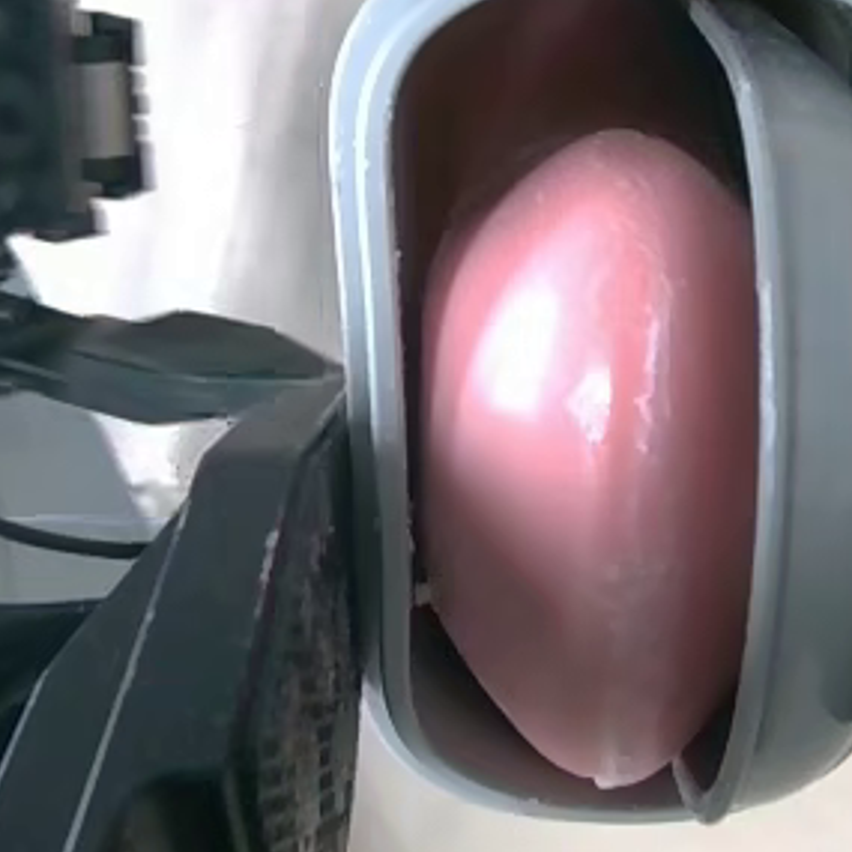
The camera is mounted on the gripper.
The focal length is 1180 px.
In the real world, how wide is the pink soap bar seen at (590, 431)?
[A] 42 mm
[B] 22 mm
[B]
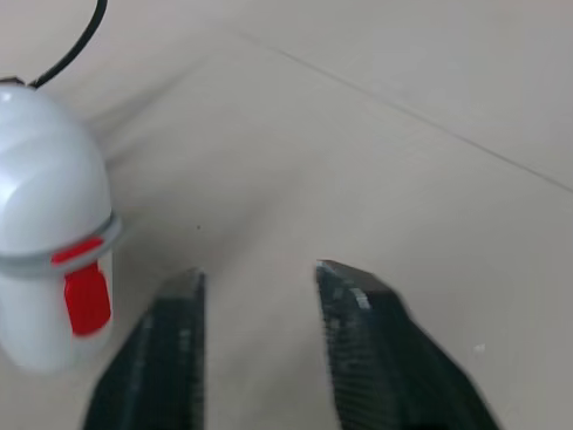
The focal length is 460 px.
In the real world, how wide is the red latch seen at (87, 297)? (Unit: mm)
14 mm
